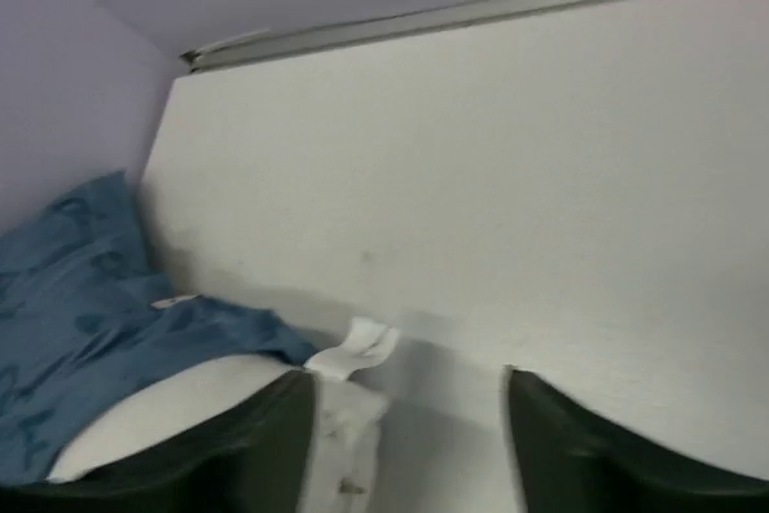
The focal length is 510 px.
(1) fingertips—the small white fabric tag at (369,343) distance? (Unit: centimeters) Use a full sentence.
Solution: The distance from the fingertips to the small white fabric tag at (369,343) is 26 centimeters.
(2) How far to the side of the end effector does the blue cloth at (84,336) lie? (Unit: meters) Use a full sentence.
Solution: The horizontal offset in the image from the tool tip to the blue cloth at (84,336) is 0.28 meters left.
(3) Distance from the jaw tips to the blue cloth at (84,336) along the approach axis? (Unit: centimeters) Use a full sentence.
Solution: Measured along the approach axis, the fingertips are short of the blue cloth at (84,336) by 19 centimeters.
